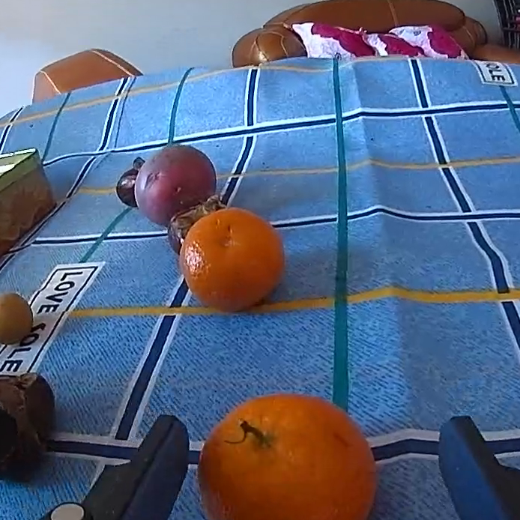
Which is narrower in reality: the small orange @ 232,255 or the small yellow-green fruit @ 7,319?
(a) the small yellow-green fruit
(b) the small orange
=> a
Keeping the purple fruit @ 174,180 where it is, which way must the small yellow-green fruit @ 7,319 be moved to reach it, right or left?
(a) right
(b) left
=> a
Given that the small orange @ 232,255 won't move, must the small yellow-green fruit @ 7,319 go left or right to reach it?
(a) left
(b) right
=> b
From the small yellow-green fruit @ 7,319, is the purple fruit @ 174,180 down or up in the frame?
(a) down
(b) up
=> b
